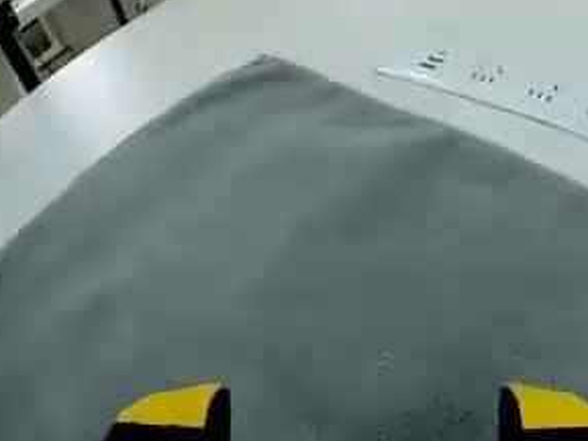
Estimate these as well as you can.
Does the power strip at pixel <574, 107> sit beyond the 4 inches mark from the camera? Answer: yes
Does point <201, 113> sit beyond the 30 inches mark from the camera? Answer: no
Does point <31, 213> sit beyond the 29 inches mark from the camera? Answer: no
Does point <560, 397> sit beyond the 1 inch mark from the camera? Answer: yes
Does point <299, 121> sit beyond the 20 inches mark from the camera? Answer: no
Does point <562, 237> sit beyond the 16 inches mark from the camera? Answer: no
